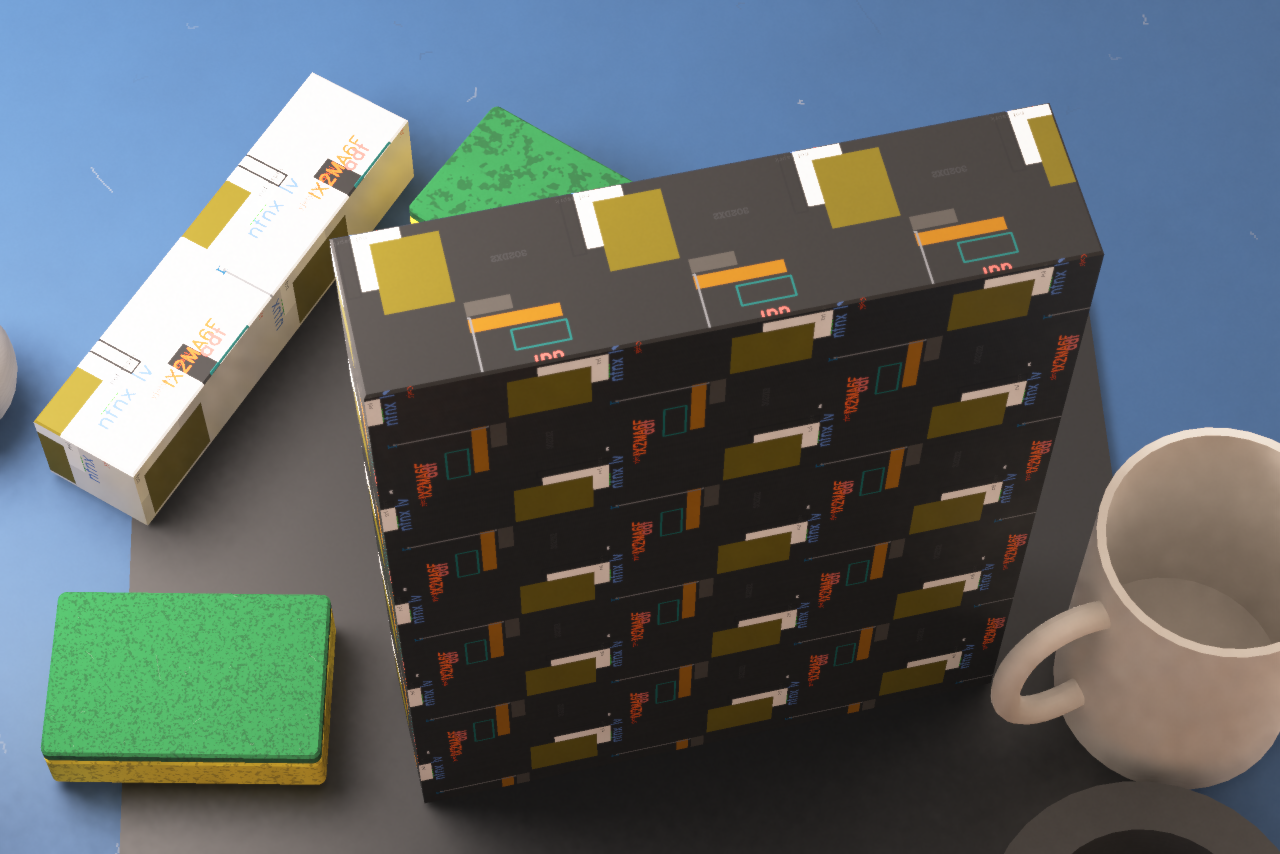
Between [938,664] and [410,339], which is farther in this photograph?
[938,664]

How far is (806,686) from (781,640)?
44 millimetres

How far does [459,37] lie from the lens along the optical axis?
121.8 centimetres

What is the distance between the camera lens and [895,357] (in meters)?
0.85

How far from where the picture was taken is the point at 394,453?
831 millimetres

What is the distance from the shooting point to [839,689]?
41.32 inches

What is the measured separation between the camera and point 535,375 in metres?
0.81

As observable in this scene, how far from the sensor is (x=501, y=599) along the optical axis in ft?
3.04

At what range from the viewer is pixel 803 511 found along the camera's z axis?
921 mm

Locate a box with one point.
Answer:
(713,441)

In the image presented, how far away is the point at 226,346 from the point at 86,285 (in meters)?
0.09

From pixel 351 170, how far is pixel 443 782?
24.4 centimetres

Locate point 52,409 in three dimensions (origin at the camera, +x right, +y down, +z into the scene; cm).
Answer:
(-21.3, -0.6, 108.4)

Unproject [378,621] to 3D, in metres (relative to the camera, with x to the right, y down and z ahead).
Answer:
(-0.095, 0.071, 1.088)

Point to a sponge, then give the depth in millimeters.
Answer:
[190, 688], 1046 millimeters

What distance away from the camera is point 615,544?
0.91 meters

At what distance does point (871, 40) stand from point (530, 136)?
0.531 ft

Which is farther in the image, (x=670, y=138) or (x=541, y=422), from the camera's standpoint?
(x=670, y=138)

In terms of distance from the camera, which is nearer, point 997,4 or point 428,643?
point 428,643
